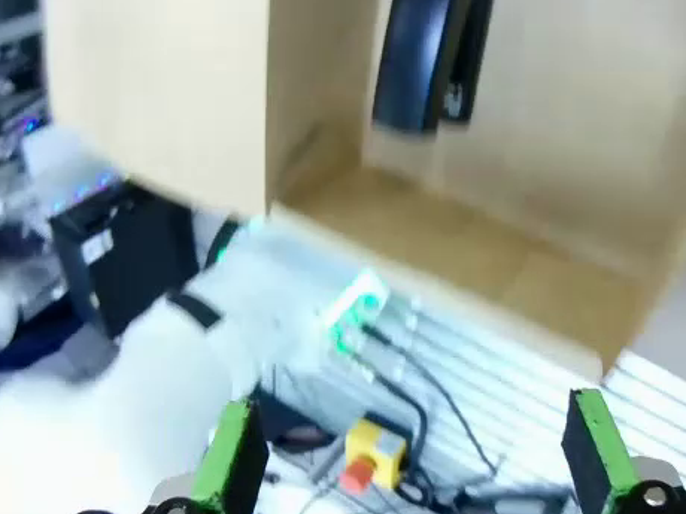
Query: what depth is the point at (470, 216) at
Result: About 28.8 cm from the camera.
Query: Of the point at (318, 21) and the point at (315, 265), which one is farther from the camera?
Result: Farther: the point at (315, 265)
Query: From where this photo was taken, how far away is the point at (428, 340)?
Result: The depth is 57.1 cm.
Query: Measure how far the point at (318, 21) and the point at (26, 487) are from each other.
Result: Approximately 36.3 cm.
Query: How far is the point at (123, 434) from where the picture was taken?
Result: Its depth is about 34.2 cm.
